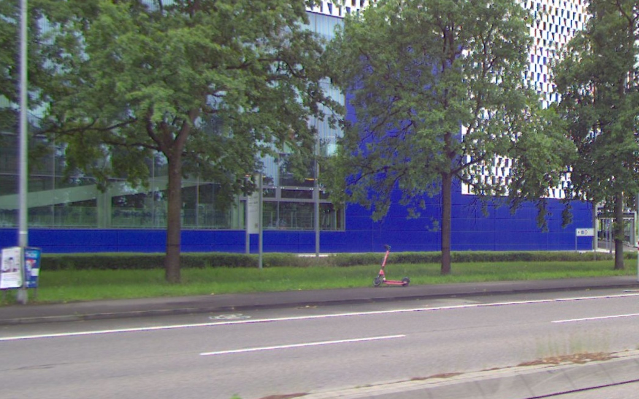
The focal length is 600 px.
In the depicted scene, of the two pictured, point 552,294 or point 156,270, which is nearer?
point 552,294

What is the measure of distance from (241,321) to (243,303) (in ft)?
10.2

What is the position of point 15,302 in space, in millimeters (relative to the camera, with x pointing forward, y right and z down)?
(14351, -6450, 2166)

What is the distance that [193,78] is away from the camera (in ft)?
51.5

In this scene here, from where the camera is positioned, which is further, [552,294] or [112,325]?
[552,294]

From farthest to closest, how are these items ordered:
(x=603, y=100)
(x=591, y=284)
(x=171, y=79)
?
1. (x=603, y=100)
2. (x=591, y=284)
3. (x=171, y=79)

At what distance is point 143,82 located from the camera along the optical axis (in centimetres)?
1542

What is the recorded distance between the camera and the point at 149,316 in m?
12.4

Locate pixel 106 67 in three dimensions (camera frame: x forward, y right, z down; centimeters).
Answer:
(1552, -492, -297)

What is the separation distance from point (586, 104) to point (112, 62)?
18770mm

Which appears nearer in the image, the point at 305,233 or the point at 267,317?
the point at 267,317

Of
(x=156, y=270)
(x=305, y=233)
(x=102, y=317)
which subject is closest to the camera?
(x=102, y=317)

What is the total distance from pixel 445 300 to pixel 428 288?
2.24 meters

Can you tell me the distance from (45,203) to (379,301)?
29908 mm

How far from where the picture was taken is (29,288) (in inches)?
608

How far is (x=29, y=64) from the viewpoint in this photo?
18015mm

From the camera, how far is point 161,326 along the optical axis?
35.1ft

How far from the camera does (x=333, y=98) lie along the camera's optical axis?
2143 centimetres

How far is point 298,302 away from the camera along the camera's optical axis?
14.6m

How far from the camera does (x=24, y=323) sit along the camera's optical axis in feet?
39.4

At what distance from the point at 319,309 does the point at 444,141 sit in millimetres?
12672

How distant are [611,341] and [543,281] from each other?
1049cm

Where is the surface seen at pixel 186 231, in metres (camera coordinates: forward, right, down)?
(40.90, -8.34, 2.04)
